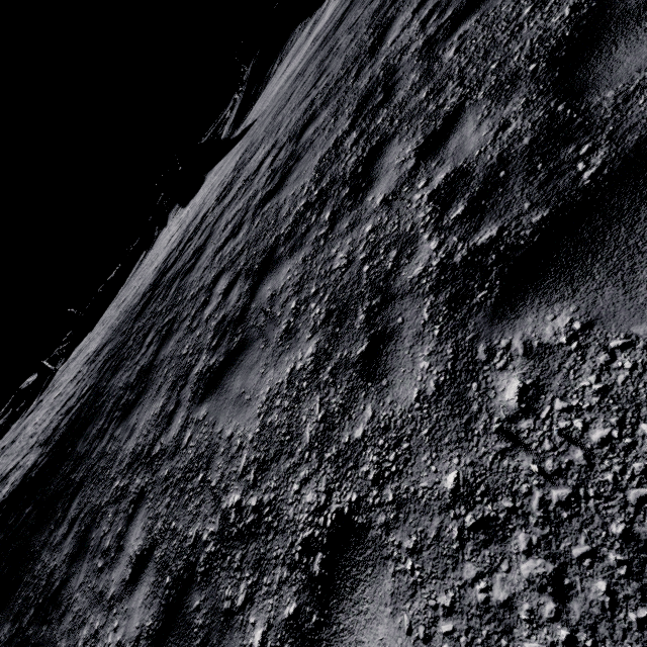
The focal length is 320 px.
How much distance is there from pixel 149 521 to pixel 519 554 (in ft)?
14.7

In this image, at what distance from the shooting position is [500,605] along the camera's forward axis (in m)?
1.35

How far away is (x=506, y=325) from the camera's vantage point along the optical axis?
188cm

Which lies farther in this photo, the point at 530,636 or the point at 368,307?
the point at 368,307

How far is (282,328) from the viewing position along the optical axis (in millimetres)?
3828

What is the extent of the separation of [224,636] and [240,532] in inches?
25.9

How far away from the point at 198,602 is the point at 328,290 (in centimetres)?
307

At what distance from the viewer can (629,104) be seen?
6.36 feet

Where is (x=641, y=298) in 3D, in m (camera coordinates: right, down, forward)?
(1.46, -0.11, 1.48)

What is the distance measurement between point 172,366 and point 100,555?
3.10 meters

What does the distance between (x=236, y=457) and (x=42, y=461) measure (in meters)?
12.6

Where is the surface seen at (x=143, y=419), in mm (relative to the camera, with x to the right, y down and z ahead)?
(-3526, 1866, 6320)

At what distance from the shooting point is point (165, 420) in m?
5.38

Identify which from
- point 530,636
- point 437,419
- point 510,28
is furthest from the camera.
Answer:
point 510,28

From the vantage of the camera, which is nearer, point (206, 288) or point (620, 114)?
point (620, 114)

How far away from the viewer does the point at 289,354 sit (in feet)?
11.3

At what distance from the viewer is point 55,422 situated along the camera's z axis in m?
13.7

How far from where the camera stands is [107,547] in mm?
4875

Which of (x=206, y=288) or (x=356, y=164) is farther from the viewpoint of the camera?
(x=206, y=288)

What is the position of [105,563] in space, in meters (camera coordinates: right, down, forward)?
(-3.15, 3.47, 4.68)

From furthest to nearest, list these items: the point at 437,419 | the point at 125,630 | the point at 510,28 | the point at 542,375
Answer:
1. the point at 125,630
2. the point at 510,28
3. the point at 437,419
4. the point at 542,375

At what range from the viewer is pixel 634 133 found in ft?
6.03

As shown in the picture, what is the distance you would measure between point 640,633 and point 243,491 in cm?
270
